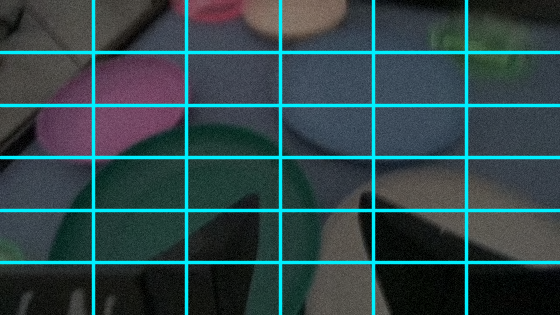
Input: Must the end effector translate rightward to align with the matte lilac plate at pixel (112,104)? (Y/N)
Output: N
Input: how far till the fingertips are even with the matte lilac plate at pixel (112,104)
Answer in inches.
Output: 12.2 inches more.
